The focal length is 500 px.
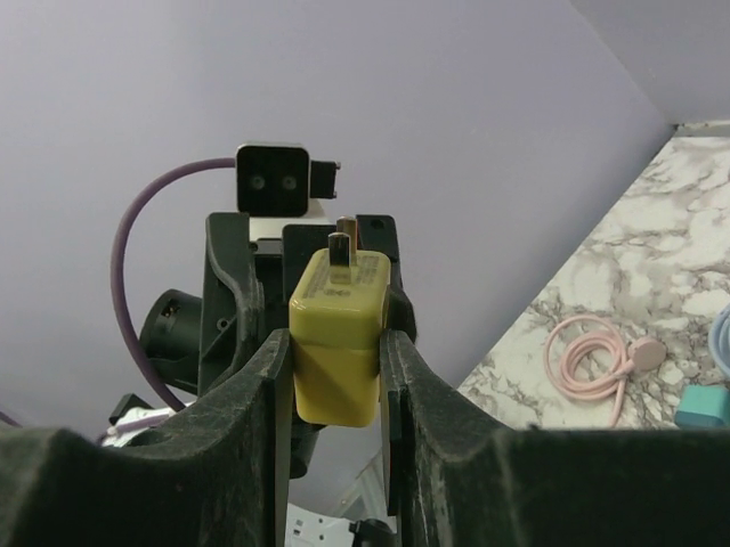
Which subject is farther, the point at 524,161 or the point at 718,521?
the point at 524,161

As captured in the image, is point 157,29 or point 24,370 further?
point 24,370

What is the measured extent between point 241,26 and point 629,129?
0.648 m

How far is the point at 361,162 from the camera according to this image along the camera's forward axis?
0.759 metres

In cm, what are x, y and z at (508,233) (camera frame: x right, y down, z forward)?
(24.2, -6.8, 83.8)

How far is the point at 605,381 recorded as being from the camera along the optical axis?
0.593 meters

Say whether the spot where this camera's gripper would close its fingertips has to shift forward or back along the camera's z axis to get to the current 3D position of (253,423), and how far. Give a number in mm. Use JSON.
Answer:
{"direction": "back", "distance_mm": 71}

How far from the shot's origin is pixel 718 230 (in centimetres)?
62.2

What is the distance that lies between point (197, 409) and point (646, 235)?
30.32 inches

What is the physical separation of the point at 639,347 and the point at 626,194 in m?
0.340

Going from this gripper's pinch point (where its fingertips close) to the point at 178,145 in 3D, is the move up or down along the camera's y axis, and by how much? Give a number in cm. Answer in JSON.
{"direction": "up", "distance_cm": 20.1}

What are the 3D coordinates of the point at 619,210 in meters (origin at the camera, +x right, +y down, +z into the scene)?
(0.411, -0.102, 0.795)

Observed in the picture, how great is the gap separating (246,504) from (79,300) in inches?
30.18

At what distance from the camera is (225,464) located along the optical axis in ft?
0.189

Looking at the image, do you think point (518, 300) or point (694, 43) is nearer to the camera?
point (694, 43)

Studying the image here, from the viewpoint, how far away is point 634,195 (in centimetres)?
79.0

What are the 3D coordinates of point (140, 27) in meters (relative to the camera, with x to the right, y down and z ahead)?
(-0.300, -0.329, 0.658)

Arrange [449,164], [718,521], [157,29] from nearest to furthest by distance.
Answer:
[718,521] < [157,29] < [449,164]

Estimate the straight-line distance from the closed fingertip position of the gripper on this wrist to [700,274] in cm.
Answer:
61.9

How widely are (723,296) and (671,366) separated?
0.331ft

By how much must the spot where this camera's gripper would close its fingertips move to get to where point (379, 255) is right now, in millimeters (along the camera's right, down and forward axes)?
(11, -25, 1)

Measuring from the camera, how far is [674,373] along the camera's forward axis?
1.804ft

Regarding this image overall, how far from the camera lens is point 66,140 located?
672 millimetres

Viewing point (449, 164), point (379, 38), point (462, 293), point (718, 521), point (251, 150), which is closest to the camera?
point (718, 521)

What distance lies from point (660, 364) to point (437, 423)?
1.968 feet

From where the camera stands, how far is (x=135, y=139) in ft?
2.257

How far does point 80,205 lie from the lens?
694 millimetres
